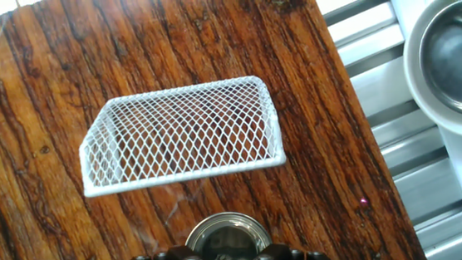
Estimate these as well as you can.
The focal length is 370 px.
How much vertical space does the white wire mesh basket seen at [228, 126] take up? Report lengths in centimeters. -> 6.8
